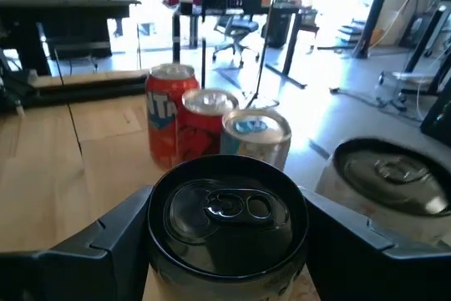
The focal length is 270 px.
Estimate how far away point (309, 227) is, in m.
0.085
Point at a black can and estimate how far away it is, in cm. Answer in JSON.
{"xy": [227, 217], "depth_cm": 8.3}
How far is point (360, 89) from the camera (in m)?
3.048
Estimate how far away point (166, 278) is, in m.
0.078
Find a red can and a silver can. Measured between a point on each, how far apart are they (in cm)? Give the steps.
Red can: at (171, 79), depth ~ 29.9 cm
Silver can: at (257, 130), depth ~ 19.1 cm
Gap across the image ~ 9.8 cm
Depth gap = 29.9 - 19.1 = 10.8 cm
Total distance = sqrt(gap across the image**2 + depth gap**2) = sqrt(9.8**2 + 10.8**2) = 14.6 cm
